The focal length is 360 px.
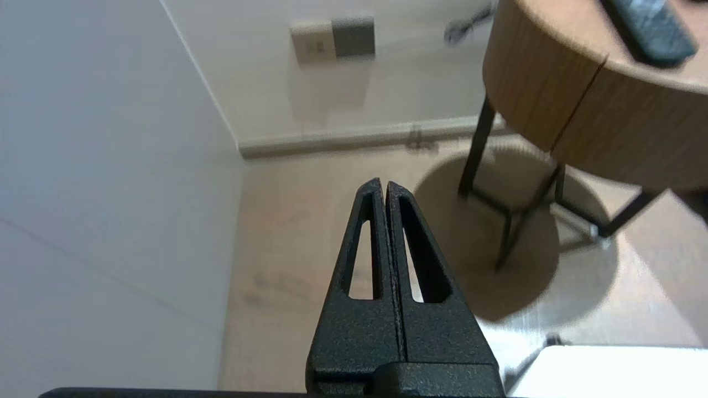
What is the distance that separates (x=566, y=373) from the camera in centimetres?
51.6

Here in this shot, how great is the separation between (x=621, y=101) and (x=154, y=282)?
693mm

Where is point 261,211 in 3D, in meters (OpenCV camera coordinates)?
(-0.264, 0.019, 1.023)

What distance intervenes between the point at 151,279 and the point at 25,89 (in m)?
0.32

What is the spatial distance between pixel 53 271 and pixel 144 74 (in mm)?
357

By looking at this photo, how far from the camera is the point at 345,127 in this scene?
40.45 inches

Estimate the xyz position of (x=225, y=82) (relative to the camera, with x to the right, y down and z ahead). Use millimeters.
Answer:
(-305, -292, 853)

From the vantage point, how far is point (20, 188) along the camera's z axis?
1.224ft

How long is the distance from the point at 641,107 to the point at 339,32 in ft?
1.88

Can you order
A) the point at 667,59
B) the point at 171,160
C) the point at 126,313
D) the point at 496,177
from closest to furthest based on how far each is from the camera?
the point at 667,59 → the point at 126,313 → the point at 171,160 → the point at 496,177

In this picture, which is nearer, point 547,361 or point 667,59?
point 667,59

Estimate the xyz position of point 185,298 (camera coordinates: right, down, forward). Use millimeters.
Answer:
(-328, 182, 696)

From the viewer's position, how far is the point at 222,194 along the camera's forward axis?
0.92 m

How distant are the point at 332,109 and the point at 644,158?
2.321 feet

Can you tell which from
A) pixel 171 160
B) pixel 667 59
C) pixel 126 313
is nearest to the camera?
pixel 667 59

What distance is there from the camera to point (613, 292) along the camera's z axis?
0.81 metres

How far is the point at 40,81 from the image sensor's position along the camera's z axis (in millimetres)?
405

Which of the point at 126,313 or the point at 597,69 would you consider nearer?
the point at 597,69

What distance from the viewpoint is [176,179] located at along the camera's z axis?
0.69 metres

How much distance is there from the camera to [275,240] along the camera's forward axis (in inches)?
38.18

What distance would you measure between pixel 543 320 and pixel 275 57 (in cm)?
83.8

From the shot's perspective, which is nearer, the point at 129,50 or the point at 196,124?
the point at 129,50

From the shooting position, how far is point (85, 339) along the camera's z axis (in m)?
0.45
